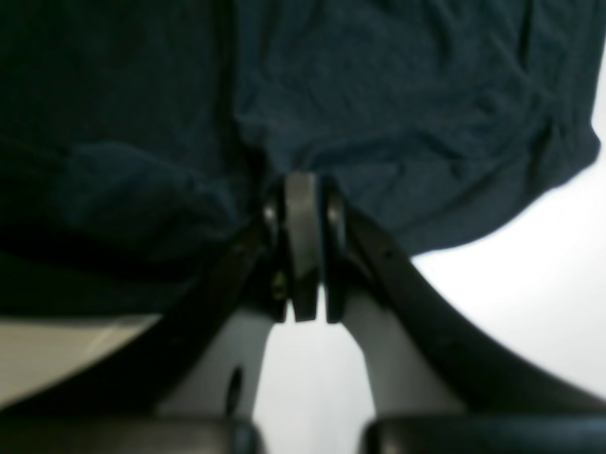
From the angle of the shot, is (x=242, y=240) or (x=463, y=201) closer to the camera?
(x=242, y=240)

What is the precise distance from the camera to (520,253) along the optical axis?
0.622ft

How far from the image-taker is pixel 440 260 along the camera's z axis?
18.2 cm

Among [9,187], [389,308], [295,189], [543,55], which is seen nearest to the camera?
[389,308]

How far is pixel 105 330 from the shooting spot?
0.519 ft

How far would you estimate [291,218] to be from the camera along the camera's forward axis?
9.5cm

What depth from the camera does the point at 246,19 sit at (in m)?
0.166

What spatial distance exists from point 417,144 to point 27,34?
0.616ft

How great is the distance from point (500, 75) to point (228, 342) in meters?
0.199

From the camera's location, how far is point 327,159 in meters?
0.166

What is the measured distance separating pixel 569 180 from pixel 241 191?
188 millimetres

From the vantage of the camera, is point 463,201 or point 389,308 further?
point 463,201

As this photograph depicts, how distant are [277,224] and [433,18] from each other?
0.159 m

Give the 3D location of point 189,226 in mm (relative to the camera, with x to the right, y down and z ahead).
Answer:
(-49, 0, 151)

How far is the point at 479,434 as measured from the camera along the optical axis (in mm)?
36

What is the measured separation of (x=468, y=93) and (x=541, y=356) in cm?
15.1

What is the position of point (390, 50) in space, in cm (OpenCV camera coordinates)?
(4.5, -9.1, 17.7)

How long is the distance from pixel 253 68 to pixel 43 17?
3.81 inches

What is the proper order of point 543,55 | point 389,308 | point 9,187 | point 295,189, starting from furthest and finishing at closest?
1. point 543,55
2. point 9,187
3. point 295,189
4. point 389,308

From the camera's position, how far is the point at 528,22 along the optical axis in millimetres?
196

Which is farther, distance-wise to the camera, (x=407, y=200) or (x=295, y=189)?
(x=407, y=200)

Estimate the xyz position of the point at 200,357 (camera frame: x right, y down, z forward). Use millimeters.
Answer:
(-16, 20, 55)

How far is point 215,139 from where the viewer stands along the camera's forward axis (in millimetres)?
161
